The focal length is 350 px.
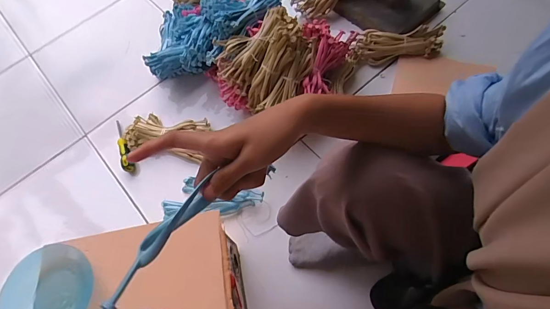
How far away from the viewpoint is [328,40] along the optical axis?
800 millimetres

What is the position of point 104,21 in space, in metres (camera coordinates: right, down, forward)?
(-0.542, -0.424, 1.107)

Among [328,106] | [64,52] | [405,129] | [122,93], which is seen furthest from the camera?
[122,93]

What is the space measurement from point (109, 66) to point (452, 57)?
43.15 inches

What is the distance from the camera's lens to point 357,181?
0.35m

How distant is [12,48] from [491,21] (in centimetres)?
157.0

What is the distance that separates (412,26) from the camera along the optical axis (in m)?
0.92

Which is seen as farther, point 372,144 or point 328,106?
point 372,144

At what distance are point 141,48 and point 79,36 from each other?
188 mm

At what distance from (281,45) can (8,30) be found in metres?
1.10

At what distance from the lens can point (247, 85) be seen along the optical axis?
77.3 centimetres

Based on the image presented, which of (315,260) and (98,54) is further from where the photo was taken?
(98,54)

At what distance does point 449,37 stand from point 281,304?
76.1 centimetres

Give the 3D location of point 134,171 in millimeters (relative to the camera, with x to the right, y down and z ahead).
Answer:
(-340, 42, 842)

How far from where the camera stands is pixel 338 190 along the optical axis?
36.1cm

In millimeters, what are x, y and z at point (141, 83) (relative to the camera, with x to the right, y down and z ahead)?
(-502, -269, 1307)

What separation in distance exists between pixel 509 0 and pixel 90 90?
1383mm

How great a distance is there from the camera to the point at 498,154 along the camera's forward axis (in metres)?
0.27

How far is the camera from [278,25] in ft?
2.36

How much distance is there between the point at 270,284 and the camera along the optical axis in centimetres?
71.7

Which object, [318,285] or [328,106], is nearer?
[328,106]

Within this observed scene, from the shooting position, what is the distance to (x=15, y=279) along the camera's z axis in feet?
1.56

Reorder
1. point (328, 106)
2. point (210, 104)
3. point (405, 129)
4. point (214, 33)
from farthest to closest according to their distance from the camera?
1. point (210, 104)
2. point (214, 33)
3. point (405, 129)
4. point (328, 106)
